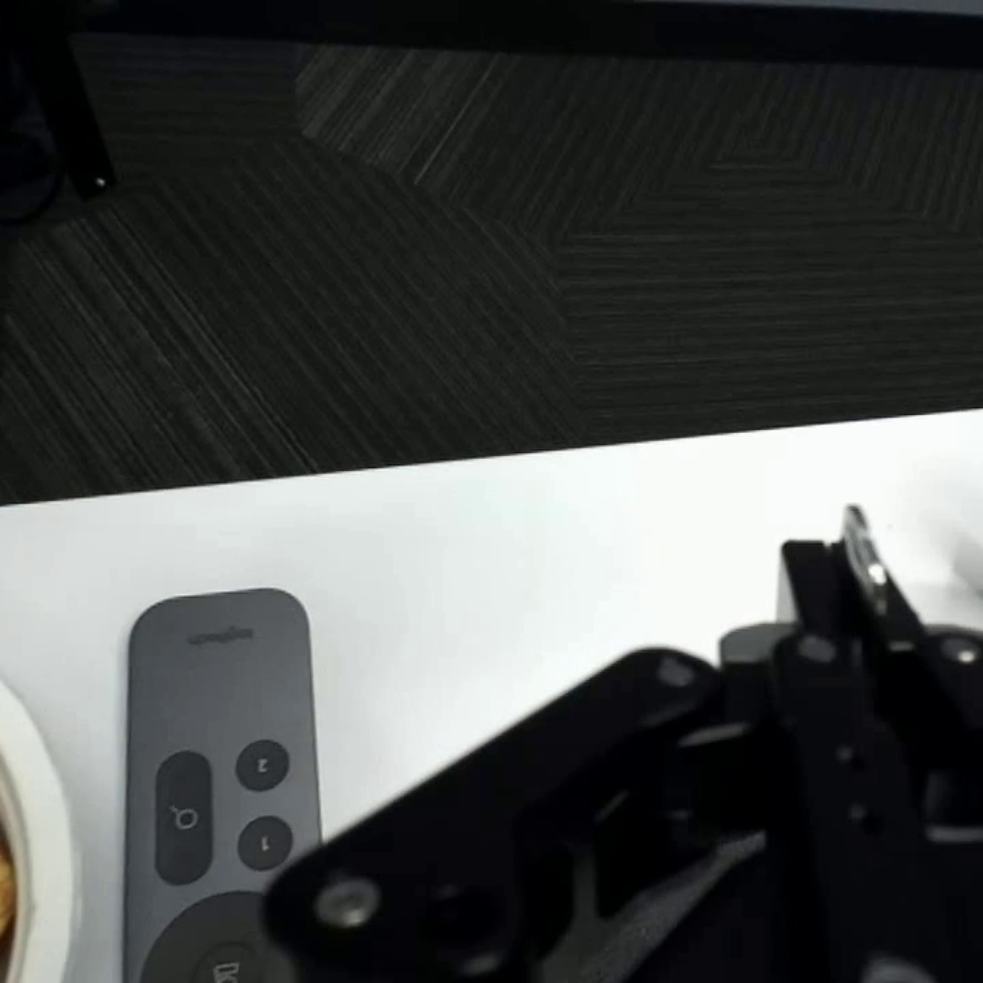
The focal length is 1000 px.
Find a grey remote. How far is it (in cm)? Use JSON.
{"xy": [224, 755], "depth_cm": 26.0}
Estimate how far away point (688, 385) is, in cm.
127.4
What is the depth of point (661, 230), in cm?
137.5
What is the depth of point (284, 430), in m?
1.130
